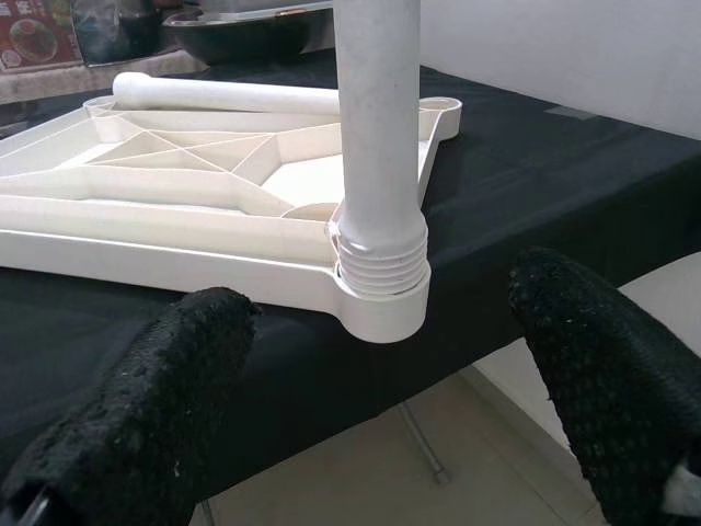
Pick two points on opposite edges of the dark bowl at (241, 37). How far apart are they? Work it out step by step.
True size ≈ 26.8 cm
Edge pixels: (174, 37), (309, 37)
Size in pixels = 309 - 174 = 135 px
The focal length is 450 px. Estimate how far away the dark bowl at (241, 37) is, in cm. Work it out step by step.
Depth = focal length · true size / size in pixels = 450 · 26.8 / 135 = 89.3 cm
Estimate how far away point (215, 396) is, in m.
0.082
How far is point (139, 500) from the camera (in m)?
0.059
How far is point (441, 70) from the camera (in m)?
0.767
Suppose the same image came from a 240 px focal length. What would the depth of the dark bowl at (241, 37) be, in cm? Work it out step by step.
Depth = focal length · true size / size in pixels = 240 · 26.8 / 135 = 47.6 cm
